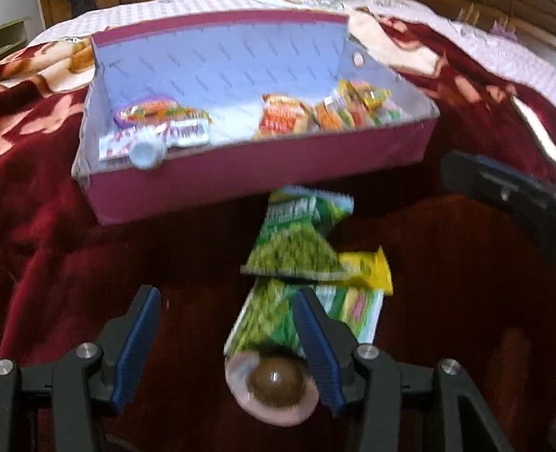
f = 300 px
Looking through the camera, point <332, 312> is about 5.7 in away.
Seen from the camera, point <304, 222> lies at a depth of 6.6 in.
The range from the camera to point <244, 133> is 9.5 in.
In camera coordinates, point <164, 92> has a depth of 10.7 in.
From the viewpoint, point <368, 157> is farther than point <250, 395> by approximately 3.5 in.
